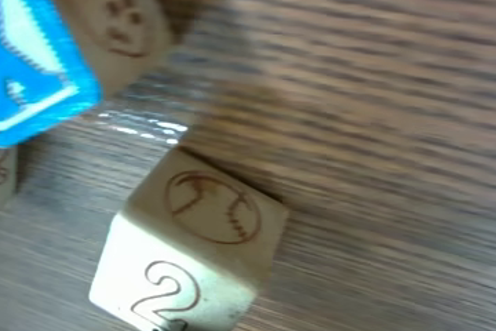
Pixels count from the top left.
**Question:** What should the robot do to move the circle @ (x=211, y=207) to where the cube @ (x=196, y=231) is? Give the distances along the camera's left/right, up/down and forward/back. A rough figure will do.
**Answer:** Left: 3 millimetres / down: 4 millimetres / back: 6 millimetres

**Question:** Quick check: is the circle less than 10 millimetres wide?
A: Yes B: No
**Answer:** B: No

